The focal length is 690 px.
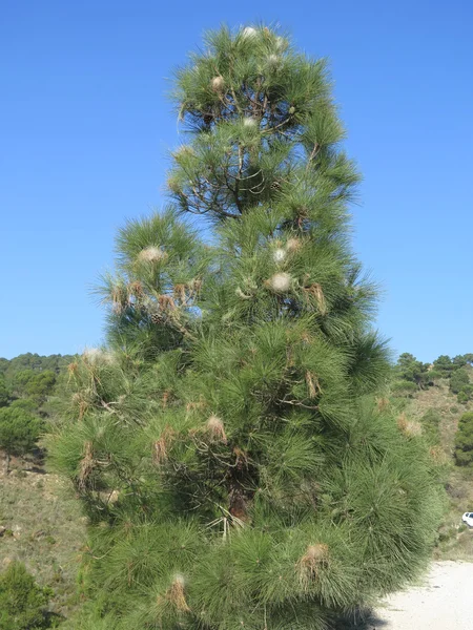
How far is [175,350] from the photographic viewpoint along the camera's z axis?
5.03 metres

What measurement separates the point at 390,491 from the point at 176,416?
4.53 ft

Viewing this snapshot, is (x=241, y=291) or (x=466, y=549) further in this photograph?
(x=466, y=549)

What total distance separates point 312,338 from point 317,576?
4.66 ft

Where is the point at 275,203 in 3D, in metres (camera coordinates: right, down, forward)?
(0.30, -0.85, 5.19)

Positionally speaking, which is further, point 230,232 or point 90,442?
point 230,232

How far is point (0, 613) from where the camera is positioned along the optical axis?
23.4 ft

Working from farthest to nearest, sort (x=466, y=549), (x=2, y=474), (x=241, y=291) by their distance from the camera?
(x=2, y=474) > (x=466, y=549) > (x=241, y=291)

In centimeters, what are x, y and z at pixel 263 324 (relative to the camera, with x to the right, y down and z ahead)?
(18, 7, 459)

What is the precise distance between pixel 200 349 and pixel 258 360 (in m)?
0.63

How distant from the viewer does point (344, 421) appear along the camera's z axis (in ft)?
14.4

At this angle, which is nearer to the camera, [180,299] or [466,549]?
[180,299]

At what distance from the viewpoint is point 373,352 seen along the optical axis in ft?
16.8

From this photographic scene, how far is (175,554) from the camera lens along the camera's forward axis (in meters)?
4.32

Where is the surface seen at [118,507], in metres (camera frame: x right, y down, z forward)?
(-0.83, 1.36, 4.84)

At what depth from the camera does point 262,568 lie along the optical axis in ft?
12.9

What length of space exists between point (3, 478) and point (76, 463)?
22.2 metres

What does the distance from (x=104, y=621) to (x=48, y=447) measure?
1.18 m

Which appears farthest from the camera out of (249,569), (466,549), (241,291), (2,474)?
(2,474)

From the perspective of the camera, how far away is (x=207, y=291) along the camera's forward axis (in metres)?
4.87

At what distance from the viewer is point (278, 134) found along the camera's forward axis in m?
5.72

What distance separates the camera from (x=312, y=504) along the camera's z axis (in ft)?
14.7

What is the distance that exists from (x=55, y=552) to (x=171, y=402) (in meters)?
11.2
